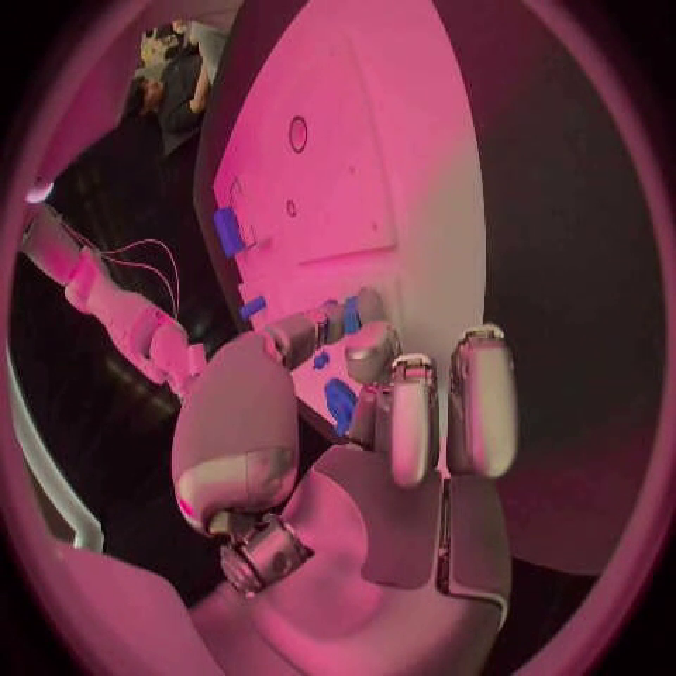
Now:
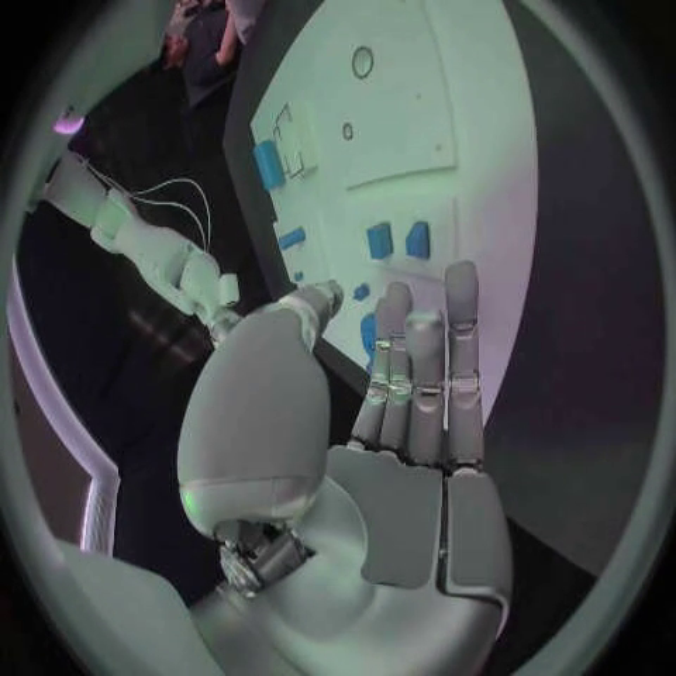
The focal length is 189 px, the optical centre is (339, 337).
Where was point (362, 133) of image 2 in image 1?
[304, 210]
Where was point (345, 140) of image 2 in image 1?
[290, 216]
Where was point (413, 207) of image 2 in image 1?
[359, 286]
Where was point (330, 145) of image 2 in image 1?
[278, 221]
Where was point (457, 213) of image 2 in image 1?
[401, 290]
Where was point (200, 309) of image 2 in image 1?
[170, 378]
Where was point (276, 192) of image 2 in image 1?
[240, 257]
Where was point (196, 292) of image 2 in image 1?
[165, 362]
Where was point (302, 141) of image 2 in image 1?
[253, 215]
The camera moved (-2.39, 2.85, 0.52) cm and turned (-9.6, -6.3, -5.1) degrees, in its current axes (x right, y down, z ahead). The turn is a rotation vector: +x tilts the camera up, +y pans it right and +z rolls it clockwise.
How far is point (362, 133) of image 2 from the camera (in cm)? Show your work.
In image 1: (304, 210)
Lens distortion: too large to triangulate
Depth by eye ≈ 11.9 cm
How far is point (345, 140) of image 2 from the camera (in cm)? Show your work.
In image 1: (290, 216)
Lens distortion: too large to triangulate
Depth by eye ≈ 13.4 cm
